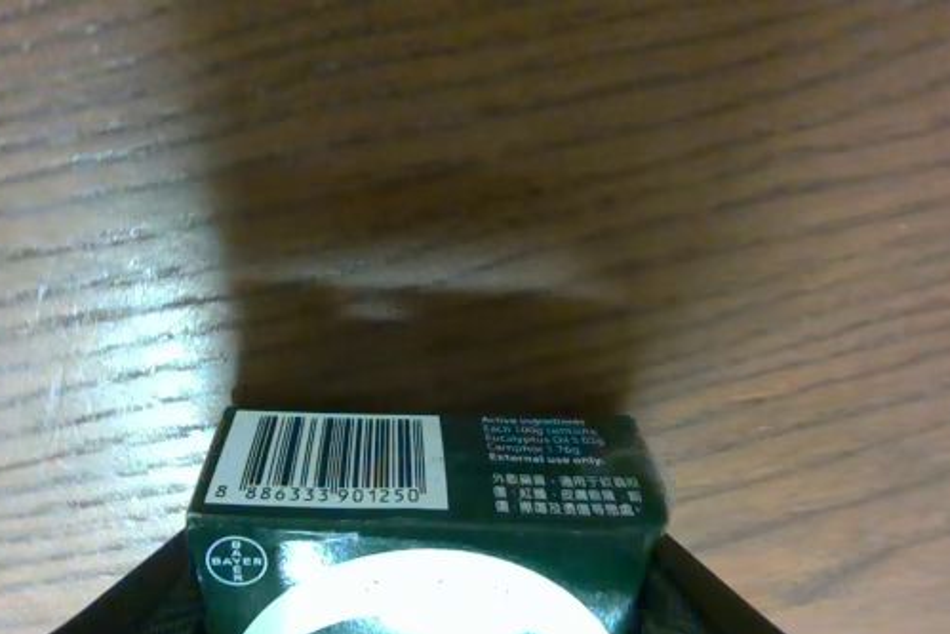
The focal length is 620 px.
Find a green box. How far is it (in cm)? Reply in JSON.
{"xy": [421, 543], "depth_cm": 7.4}
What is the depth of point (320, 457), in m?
0.081
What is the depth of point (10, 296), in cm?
8.4
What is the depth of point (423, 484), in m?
0.078
